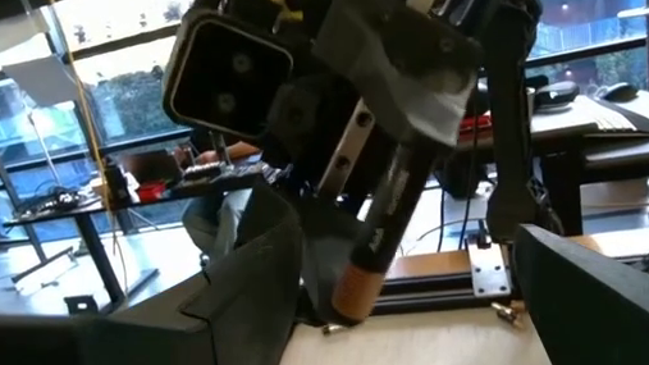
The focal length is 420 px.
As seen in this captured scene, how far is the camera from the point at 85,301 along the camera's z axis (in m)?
2.797

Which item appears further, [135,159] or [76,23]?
[76,23]

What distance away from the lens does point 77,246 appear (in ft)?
12.098

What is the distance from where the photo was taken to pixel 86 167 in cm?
373.5

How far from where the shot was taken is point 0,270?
3.730 metres

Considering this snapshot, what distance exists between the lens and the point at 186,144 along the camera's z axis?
228.6 cm

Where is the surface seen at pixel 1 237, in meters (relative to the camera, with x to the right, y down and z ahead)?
(-2.841, 0.483, 3.906)

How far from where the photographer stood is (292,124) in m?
0.169

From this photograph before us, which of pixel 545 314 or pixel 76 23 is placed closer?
pixel 545 314

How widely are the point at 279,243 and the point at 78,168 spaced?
13.837 feet

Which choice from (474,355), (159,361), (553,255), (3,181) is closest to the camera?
(159,361)

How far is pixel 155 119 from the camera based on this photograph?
366.4cm

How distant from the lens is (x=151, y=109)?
364.5 cm

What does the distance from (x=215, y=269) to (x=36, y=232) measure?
4.426 m

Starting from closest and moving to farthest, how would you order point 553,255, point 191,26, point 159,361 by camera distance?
point 159,361 < point 553,255 < point 191,26

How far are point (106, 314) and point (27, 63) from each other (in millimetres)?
2006

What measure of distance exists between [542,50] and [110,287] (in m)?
3.388

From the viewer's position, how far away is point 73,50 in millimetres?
3657

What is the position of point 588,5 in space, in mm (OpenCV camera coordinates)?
(1845, -1236, 2701)

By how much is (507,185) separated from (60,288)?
362.4 cm

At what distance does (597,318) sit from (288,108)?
0.420 feet

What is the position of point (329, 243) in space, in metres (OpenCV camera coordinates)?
(0.002, 0.020, 0.138)

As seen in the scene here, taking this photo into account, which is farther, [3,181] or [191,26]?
[3,181]
